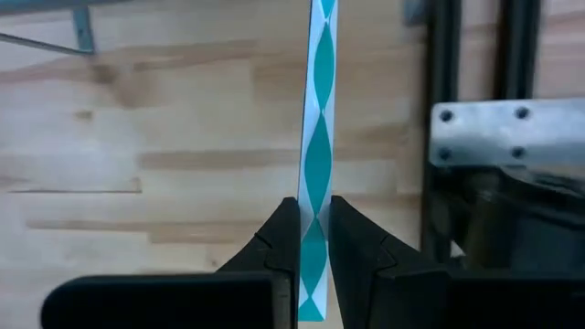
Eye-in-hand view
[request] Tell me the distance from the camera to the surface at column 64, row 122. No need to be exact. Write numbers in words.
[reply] thirty-one centimetres
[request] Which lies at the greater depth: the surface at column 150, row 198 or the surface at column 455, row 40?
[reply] the surface at column 150, row 198
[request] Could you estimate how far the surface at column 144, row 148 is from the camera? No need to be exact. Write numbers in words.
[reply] thirty centimetres
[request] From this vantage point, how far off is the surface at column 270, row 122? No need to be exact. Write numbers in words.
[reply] twenty-eight centimetres
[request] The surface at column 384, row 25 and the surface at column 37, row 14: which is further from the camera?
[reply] the surface at column 37, row 14
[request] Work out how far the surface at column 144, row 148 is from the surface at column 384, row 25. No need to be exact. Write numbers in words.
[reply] twenty-five centimetres
